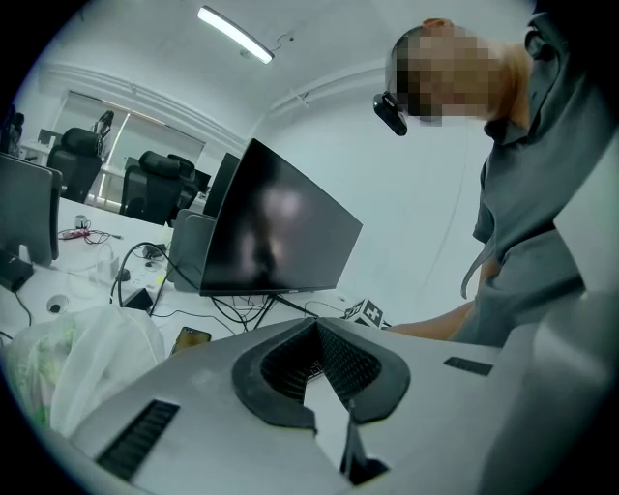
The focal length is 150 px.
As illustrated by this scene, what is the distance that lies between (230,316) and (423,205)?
3.949ft

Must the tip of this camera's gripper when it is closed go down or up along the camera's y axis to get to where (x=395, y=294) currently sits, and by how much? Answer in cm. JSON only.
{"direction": "down", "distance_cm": 25.6}

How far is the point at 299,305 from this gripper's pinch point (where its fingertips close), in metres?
0.554

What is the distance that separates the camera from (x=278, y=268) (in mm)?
415

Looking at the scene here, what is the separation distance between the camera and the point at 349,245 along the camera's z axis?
668mm

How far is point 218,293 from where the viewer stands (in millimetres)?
306

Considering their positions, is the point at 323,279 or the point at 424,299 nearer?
the point at 323,279

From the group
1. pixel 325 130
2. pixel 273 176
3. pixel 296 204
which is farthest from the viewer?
pixel 325 130

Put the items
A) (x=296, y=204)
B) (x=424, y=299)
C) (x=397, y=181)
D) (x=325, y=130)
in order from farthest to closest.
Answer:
(x=325, y=130), (x=397, y=181), (x=424, y=299), (x=296, y=204)

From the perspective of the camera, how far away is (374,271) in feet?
3.134

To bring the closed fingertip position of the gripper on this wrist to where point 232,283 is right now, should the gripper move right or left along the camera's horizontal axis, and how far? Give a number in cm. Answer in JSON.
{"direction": "left", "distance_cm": 20.0}

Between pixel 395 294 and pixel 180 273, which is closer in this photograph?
pixel 180 273

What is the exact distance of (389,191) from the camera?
0.989 metres

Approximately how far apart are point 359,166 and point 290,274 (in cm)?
120.2

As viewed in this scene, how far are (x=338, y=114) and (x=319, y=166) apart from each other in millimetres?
877

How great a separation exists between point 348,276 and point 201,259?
939 millimetres

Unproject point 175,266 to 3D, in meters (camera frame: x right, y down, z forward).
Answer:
(-0.369, 0.054, 0.314)

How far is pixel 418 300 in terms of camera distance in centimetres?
75.6

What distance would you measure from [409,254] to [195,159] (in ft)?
10.978

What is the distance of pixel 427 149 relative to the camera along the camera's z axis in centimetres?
83.5

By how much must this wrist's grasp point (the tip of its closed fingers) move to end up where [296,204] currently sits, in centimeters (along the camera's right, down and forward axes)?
(-4.5, -16.5, 26.5)

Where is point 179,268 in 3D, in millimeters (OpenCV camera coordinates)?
(-366, 60, 325)

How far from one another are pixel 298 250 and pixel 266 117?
9.935 ft

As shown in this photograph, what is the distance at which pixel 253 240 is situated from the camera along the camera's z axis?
0.330 metres

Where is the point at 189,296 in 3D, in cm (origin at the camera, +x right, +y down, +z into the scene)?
(-36.9, 15.1, 35.7)

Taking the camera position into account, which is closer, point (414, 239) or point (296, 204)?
point (296, 204)

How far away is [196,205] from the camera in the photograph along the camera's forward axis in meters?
1.965
